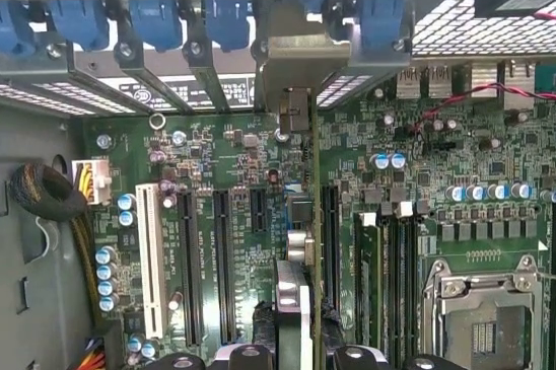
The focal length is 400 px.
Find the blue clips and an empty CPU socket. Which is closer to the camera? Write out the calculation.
Blue clips: at (225, 20), depth ≈ 10.5 cm
Empty CPU socket: at (484, 331), depth ≈ 24.4 cm
Comparison: 10.5 < 24.4
Answer: blue clips
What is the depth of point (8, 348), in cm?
15.9
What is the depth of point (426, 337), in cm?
24.2
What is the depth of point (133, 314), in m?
0.228
